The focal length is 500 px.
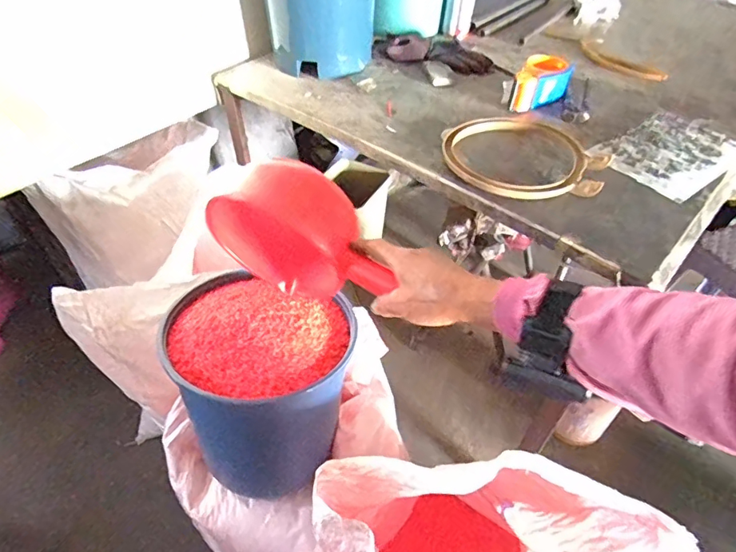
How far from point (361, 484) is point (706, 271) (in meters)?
1.06

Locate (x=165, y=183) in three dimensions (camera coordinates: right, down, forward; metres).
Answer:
(-0.440, -0.200, 1.056)

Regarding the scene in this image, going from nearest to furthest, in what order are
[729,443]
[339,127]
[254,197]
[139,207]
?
[729,443] → [254,197] → [339,127] → [139,207]

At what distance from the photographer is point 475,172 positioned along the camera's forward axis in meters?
0.81

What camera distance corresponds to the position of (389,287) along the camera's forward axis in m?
0.51

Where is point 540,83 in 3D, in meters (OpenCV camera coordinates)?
(0.327, -0.367, 0.969)

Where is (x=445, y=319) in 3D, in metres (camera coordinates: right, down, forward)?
(0.068, 0.038, 0.446)

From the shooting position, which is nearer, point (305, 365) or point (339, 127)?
point (305, 365)

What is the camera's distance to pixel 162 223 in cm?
104.7

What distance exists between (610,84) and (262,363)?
3.135ft

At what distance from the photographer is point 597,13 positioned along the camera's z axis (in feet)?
4.38

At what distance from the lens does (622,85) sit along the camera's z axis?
107.9 centimetres

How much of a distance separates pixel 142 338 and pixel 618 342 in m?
0.69

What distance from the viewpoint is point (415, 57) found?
1124mm

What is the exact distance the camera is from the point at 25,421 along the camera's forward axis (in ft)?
4.46

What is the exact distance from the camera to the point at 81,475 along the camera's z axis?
1268mm

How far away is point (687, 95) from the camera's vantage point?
3.395 feet

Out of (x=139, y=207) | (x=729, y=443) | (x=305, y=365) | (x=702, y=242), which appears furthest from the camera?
(x=702, y=242)

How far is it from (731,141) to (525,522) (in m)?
0.74

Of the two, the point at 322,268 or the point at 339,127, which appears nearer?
the point at 322,268

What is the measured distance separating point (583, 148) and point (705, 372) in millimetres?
650

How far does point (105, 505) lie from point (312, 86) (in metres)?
1.15

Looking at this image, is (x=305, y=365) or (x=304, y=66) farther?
(x=304, y=66)
